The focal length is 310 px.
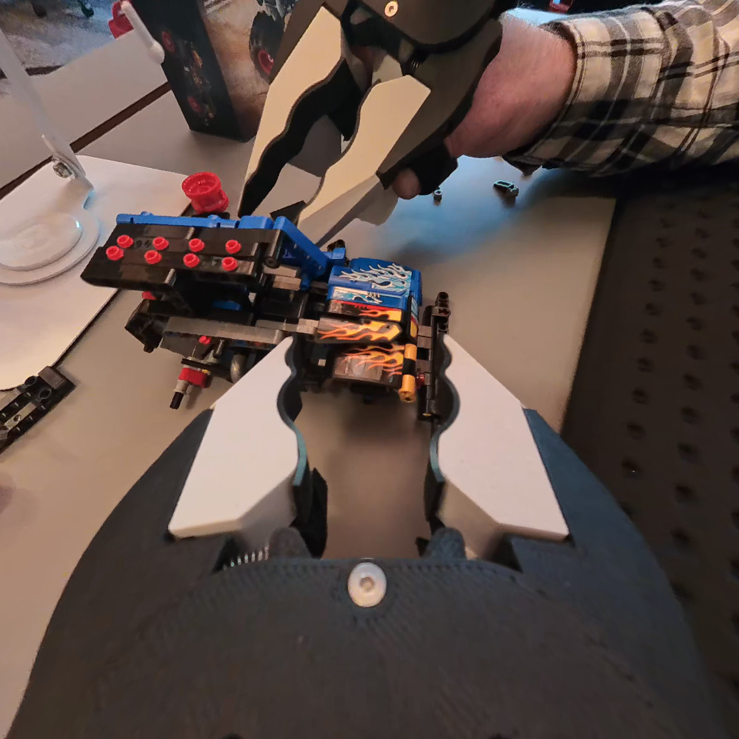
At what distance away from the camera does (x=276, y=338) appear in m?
0.141

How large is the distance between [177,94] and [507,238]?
34.2cm

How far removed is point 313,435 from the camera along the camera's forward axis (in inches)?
7.20

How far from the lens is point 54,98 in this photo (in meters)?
0.368

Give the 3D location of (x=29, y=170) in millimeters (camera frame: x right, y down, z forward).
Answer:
(-336, -196, 306)

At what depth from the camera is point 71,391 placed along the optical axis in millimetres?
199

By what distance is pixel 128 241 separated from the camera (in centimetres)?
13.4

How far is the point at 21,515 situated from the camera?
0.167 m

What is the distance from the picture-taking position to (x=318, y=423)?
0.610ft

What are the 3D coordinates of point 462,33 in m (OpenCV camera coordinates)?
(0.038, -0.137, 0.127)

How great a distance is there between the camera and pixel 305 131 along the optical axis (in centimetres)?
16.8

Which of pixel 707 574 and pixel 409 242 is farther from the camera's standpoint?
pixel 409 242

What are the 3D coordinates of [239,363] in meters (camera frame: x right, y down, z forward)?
(-0.064, -0.003, 0.152)

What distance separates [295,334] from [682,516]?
19.6cm

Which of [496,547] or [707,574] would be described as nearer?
[496,547]

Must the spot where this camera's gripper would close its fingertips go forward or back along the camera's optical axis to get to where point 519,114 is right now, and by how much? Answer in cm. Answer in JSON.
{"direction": "forward", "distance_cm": 3.3}

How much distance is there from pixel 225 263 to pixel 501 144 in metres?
0.192

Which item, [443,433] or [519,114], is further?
[519,114]

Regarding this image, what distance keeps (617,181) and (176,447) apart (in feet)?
1.236

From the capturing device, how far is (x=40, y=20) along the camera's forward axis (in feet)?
7.554

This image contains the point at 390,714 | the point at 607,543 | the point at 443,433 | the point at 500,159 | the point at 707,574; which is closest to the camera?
the point at 390,714

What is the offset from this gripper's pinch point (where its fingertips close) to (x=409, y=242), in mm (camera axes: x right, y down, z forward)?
(32, -87, 100)

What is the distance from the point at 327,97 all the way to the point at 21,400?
0.254m

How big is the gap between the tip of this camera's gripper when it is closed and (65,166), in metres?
0.323

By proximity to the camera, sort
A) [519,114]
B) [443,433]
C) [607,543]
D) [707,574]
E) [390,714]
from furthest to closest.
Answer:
[519,114], [707,574], [443,433], [607,543], [390,714]

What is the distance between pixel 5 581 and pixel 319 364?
0.190 metres

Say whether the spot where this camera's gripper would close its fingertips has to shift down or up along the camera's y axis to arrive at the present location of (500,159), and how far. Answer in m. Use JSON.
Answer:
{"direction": "up", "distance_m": 0.183}
